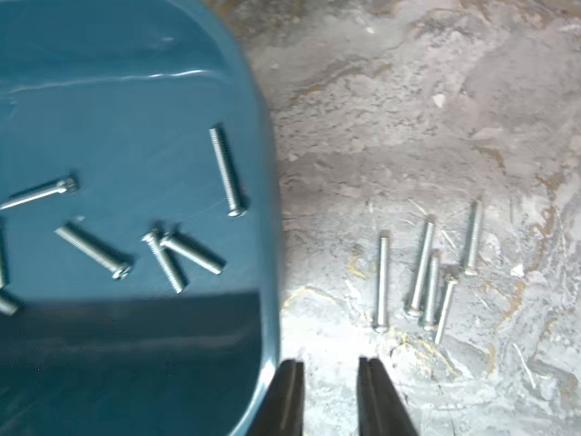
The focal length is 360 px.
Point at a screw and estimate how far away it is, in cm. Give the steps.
Pixel: (119, 268)
Opposite edges: (57, 228), (127, 274)
Apparent span = √((127 − 57)² + (274 − 228)²) = 84 px
Actual span ≈ 4.5 cm
Depth = focal length × actual span / apparent span = 360 × 4.5 / 84 = 19.3 cm
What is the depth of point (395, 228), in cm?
18.2
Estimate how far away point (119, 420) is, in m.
0.17
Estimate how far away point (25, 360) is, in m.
0.20
